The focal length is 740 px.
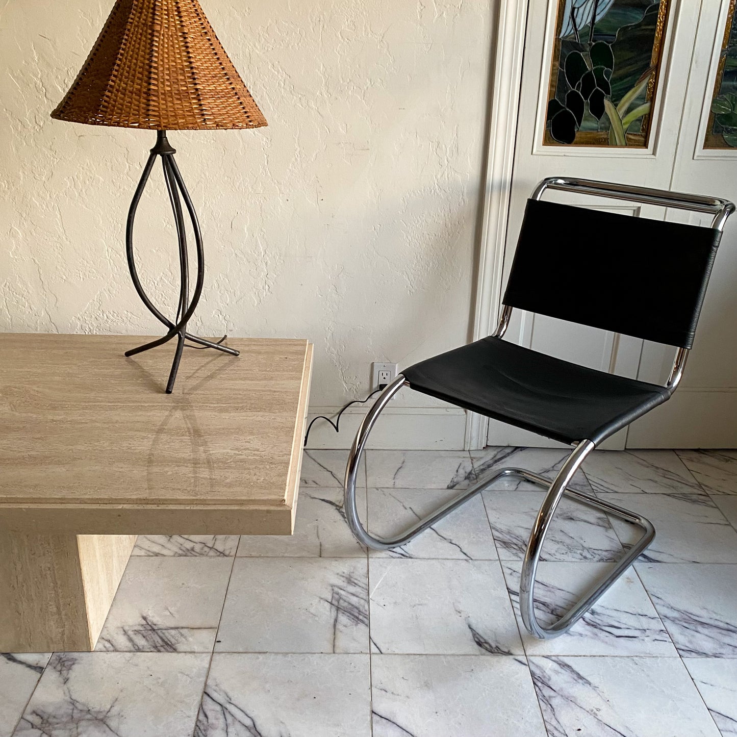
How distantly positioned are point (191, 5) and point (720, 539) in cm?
174

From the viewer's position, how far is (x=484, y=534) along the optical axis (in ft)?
6.22

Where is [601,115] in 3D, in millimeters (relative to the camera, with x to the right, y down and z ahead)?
(616, -672, 1964)

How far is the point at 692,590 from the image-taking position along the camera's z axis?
1.71 meters

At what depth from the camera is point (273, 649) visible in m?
1.51

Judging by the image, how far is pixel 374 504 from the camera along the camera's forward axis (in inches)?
79.0

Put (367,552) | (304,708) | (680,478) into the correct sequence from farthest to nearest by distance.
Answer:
(680,478) > (367,552) > (304,708)

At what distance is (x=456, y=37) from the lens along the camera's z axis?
184 cm

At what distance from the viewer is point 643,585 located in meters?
1.73

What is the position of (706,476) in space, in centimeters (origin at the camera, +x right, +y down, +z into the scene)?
(99, 32, 218)

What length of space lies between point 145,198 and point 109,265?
0.22 m

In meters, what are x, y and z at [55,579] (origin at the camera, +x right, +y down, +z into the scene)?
(-0.61, 0.41, 1.45)

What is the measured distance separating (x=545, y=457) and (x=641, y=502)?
1.06 feet

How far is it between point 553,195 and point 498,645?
1.19m

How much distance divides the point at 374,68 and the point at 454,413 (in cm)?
99

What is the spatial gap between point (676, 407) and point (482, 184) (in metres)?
0.92

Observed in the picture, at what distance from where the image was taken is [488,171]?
196cm

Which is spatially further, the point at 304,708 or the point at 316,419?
the point at 316,419

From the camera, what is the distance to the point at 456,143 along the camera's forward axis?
1938 millimetres

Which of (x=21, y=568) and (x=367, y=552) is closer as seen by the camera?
(x=21, y=568)

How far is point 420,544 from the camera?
72.9 inches

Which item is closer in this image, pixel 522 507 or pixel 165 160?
pixel 165 160

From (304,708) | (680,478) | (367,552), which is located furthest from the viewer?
(680,478)
